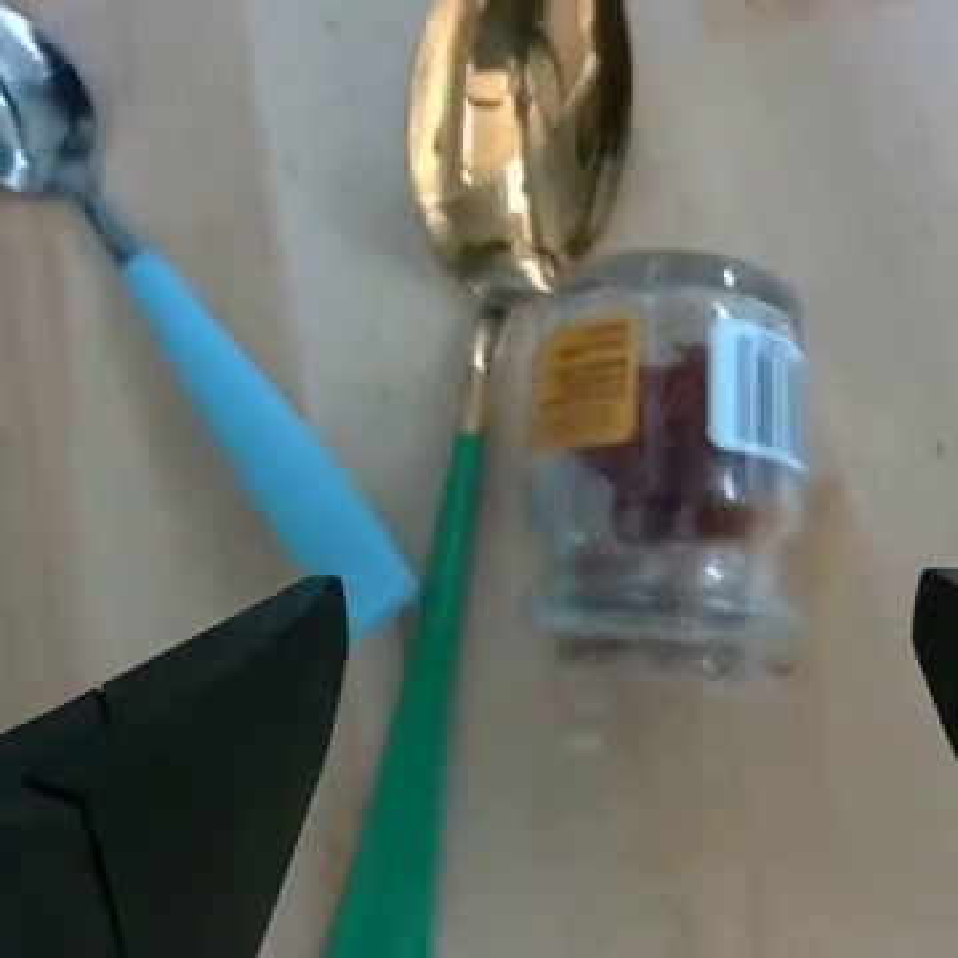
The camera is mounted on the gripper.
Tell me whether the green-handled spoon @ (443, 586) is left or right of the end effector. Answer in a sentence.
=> The green-handled spoon @ (443, 586) is positioned to the gripper's left.
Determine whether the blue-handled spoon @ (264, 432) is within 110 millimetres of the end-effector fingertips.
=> Yep
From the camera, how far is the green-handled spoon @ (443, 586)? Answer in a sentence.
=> Measured from the camera, the green-handled spoon @ (443, 586) is 145 millimetres away.
